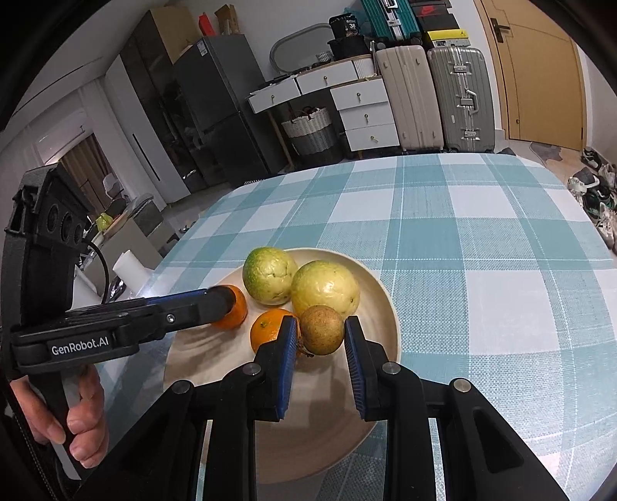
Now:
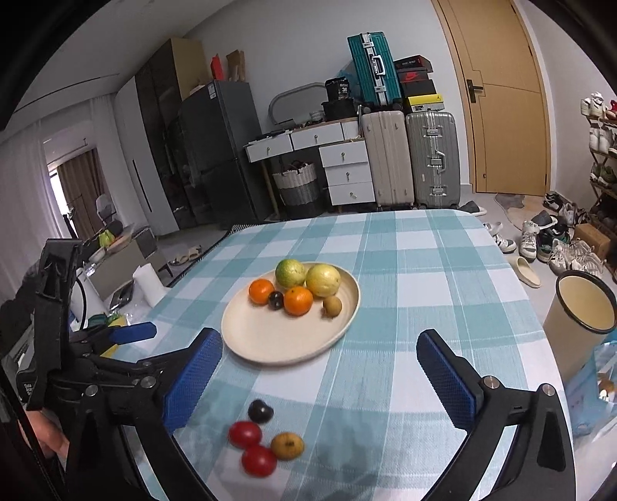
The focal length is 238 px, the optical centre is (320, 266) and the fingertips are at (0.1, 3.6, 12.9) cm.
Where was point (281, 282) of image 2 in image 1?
[252, 294]
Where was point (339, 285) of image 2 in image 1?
[357, 305]
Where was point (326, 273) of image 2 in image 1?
[327, 287]
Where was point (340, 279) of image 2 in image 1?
[359, 294]
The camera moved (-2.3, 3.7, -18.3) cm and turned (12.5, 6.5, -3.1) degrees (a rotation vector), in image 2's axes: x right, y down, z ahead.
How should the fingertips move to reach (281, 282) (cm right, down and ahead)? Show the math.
Same point in image 1: (252, 294)
Lens distortion: small
With the camera's turn undone = (252, 294) rotated by (-12.5, -6.5, 3.1) degrees = (214, 346)
Shift in x = 214 - 281 = -67 px
Pixels from centre = 214 - 320 = -106 px
Depth = (focal length * move right - pixels from centre * move ahead) / shift = (238 * (-2.3) - (-106) * (-18.3)) / (-67) = (-547.4 - 1939.8) / (-67) = -2487.2 / (-67) = 37.1 cm
Right of the camera = (x - centre x) * depth / focal length = (281 - 320) * 37.1 / 238 = -6.1 cm
Down from the camera = (y - centre y) * depth / focal length = (282 - 266) * 37.1 / 238 = 2.5 cm
From the fingertips = (right, down, depth) - fingertips = (-6.1, 2.5, 37.1) - (0.1, 3.6, 12.9) = (-6.2, -1.1, 24.2) cm
Between the fingers? no
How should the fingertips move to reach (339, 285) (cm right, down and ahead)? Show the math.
Same point in image 1: (357, 305)
Lens distortion: small
With the camera's turn undone = (357, 305) rotated by (-12.5, -6.5, 3.1) degrees = (327, 362)
Shift in y = 362 - 285 = 77 px
Pixels from centre = 362 - 266 = 96 px
Depth = (focal length * move down - pixels from centre * move ahead) / shift = (238 * 3.7 - 96 * (-18.3)) / 77 = (880.6 - (-1756.8)) / 77 = 2637.4 / 77 = 34.3 cm
Right of the camera = (x - centre x) * depth / focal length = (339 - 320) * 34.3 / 238 = 2.7 cm
Down from the camera = (y - centre y) * depth / focal length = (285 - 266) * 34.3 / 238 = 2.7 cm
From the fingertips = (right, down, depth) - fingertips = (2.7, 2.7, 34.3) - (0.1, 3.6, 12.9) = (2.6, -0.9, 21.4) cm
Between the fingers? no
